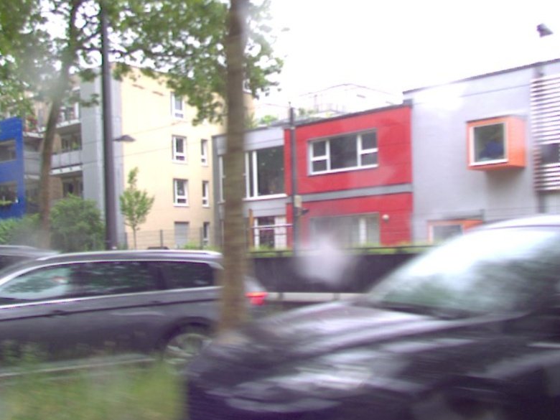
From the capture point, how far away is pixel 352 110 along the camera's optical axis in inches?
2465

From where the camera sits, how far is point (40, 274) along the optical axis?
7.09 m

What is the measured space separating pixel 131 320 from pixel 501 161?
70.3ft

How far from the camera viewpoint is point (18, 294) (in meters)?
6.98

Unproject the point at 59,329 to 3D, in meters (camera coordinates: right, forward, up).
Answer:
(-2.17, 6.97, -1.15)

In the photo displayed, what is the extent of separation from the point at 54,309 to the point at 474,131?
22.3 meters

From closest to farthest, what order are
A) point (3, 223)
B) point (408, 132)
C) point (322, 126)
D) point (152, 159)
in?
point (408, 132), point (322, 126), point (3, 223), point (152, 159)

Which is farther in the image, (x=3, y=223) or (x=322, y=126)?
(x=3, y=223)

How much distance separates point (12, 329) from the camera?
5.61m

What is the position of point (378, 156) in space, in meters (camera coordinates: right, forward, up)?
(4.13, 30.48, 2.19)

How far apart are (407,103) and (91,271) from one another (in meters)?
24.2

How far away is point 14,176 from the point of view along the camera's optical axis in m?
47.1

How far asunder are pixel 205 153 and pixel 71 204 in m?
14.1

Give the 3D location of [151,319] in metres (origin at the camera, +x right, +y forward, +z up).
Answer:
(-1.32, 7.33, -1.10)

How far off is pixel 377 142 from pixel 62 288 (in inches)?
963

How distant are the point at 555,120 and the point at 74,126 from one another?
1144 inches

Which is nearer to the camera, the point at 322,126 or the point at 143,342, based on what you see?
the point at 143,342

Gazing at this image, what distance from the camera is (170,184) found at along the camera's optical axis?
46429mm

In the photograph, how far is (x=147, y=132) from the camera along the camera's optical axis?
4524cm

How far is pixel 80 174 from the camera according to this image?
45.0 meters

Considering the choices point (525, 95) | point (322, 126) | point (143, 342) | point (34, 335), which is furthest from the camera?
point (322, 126)

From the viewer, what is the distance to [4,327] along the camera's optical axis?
22.5ft

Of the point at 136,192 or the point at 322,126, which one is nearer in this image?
the point at 322,126
